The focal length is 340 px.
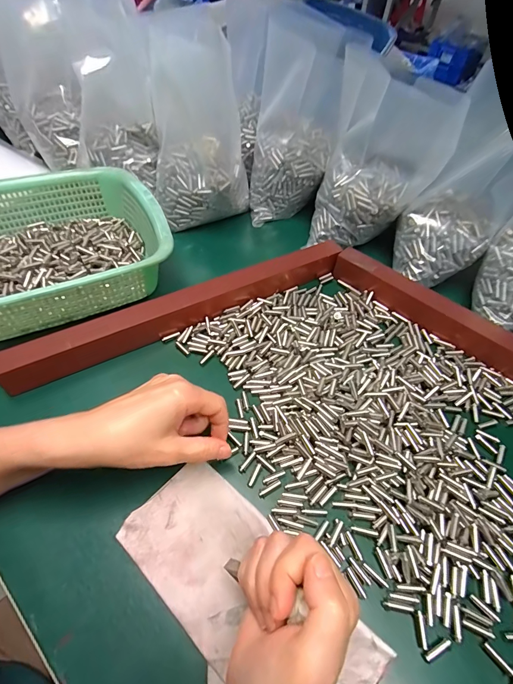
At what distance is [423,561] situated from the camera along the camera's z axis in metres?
0.255

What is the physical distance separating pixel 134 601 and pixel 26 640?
250 mm

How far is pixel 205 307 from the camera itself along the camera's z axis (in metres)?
0.396

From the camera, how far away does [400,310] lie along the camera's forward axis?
418mm

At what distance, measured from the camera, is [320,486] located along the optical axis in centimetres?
29.3

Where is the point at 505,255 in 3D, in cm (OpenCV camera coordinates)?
(27.5, -9.6, 37.7)

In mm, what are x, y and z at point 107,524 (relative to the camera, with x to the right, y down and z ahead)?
(-118, 144, 269)

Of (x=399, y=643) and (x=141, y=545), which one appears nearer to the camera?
(x=141, y=545)

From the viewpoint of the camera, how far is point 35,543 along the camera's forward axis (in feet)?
0.845

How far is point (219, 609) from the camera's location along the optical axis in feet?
0.786

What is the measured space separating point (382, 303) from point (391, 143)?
0.657 feet

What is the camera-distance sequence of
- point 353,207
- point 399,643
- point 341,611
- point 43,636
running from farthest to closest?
point 399,643 > point 353,207 > point 43,636 > point 341,611

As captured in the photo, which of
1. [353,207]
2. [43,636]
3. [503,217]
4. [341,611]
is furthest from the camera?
[353,207]

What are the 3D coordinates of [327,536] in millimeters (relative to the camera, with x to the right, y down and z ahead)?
(56, 154, 269)

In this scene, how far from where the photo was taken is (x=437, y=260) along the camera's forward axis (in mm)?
412

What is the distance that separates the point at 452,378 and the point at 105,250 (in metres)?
0.425

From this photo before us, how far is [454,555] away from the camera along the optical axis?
26.1 centimetres

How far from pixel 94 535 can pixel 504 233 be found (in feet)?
1.637

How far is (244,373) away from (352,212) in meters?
0.258

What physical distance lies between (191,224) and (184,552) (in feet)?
1.345

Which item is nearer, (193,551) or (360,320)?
(193,551)

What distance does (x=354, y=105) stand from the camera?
40.0 centimetres

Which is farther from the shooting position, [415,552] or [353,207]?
[353,207]
